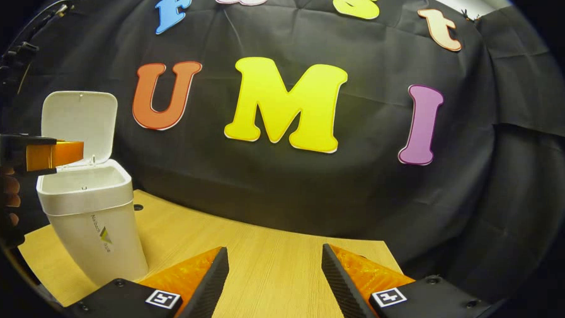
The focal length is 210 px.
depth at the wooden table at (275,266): 19 inches
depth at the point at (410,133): 22 inches
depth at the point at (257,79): 24 inches
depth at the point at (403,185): 24 inches
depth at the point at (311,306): 13 inches
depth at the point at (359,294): 3 inches
